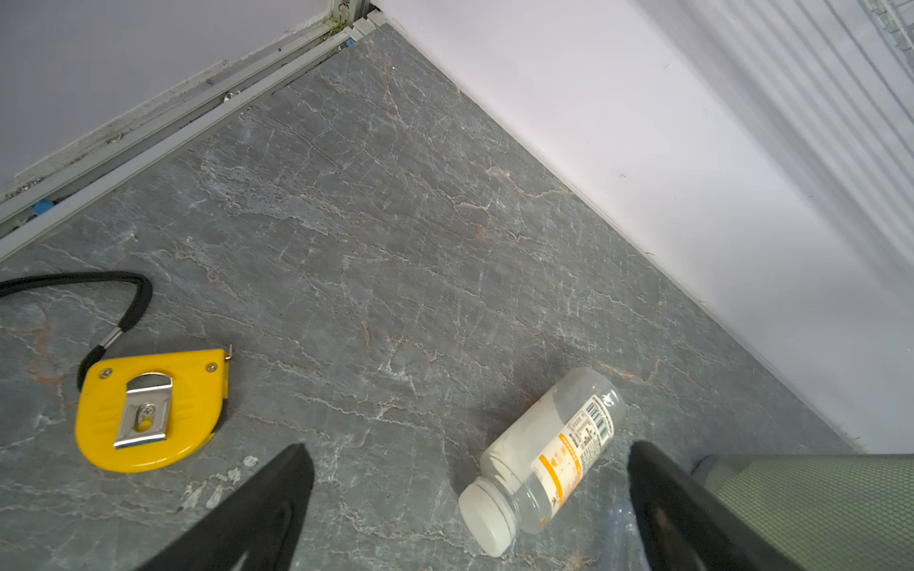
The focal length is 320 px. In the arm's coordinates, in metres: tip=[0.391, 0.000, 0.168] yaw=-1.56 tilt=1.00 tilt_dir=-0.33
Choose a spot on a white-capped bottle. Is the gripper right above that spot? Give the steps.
White-capped bottle: pixel (544, 459)
Going straight down, the gripper lands at: (353, 457)
Offset right in the picture ≈ 0.115 m
Offset up in the picture ≈ -0.001 m
Picture right, in the arm's axes = (cos(yaw), sin(yaw)) = (cos(-1.56), sin(-1.56)) = (0.011, -1.000)
Picture up, in the arm's axes = (-sin(yaw), cos(yaw)) = (1.000, 0.011)
Move = offset right * picture right + offset up * picture up = 0.115 * (0.011, -1.000) + (-0.001) * (1.000, 0.011) = (0.000, -0.115) m
New position = tip + move = (0.391, 0.000) + (0.000, -0.115) = (0.391, -0.115) m
Length of the move = sqrt(0.000^2 + (-0.115)^2) = 0.115 m
Lined up (within 0.02 m)? 0.115 >= 0.02, so no
